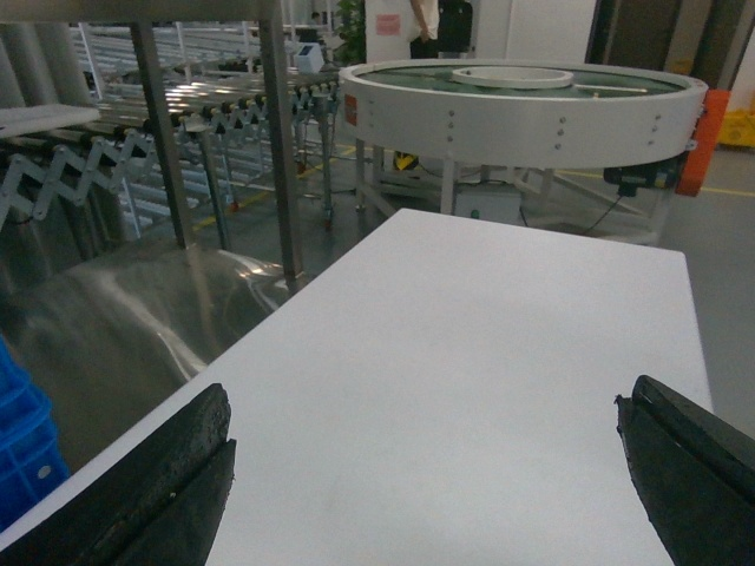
Q: To center the blue crate at x=24, y=438 on the gripper's axis, what sideways and vertical motion is required (mm)? No need to be exact. Write numbers in words.
A: Left two hundred ninety-seven millimetres / down two hundred twenty-two millimetres.
Q: What's the depth of the blue crate at x=24, y=438 in this frame (mm)? No need to be exact. Write numbers in words.
A: Three hundred seventy-nine millimetres.
